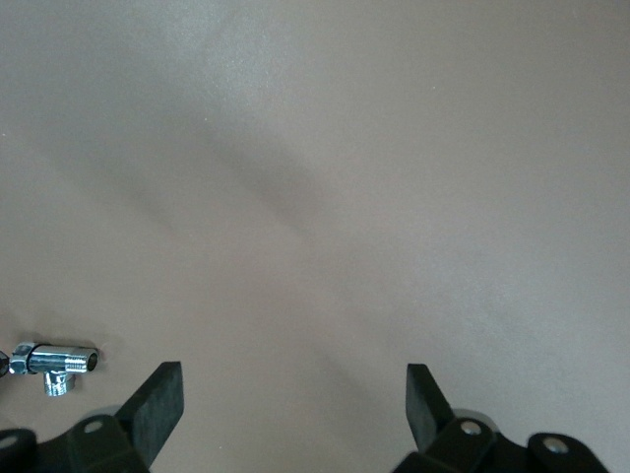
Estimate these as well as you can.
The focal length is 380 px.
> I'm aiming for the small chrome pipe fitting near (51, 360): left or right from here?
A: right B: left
B
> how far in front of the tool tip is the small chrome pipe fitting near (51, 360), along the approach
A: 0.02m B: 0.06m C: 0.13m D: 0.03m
C
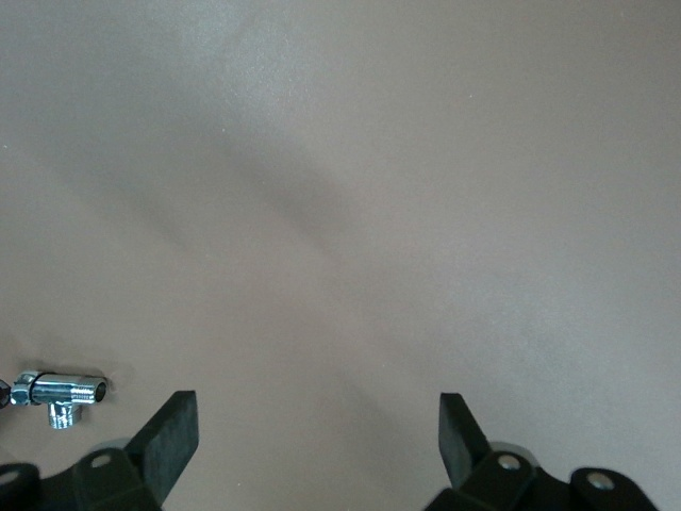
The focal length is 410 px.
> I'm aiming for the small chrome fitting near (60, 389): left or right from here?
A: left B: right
A
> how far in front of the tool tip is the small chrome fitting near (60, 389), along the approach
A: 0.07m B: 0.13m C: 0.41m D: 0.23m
B
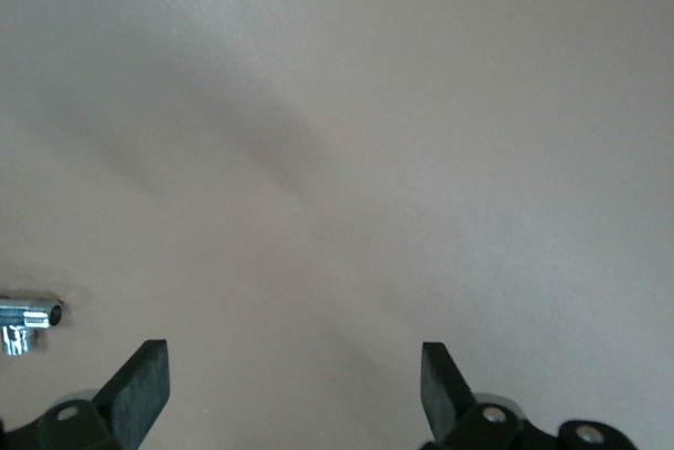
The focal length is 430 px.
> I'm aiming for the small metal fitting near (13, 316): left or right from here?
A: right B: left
B
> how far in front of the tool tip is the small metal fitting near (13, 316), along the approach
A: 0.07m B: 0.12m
B
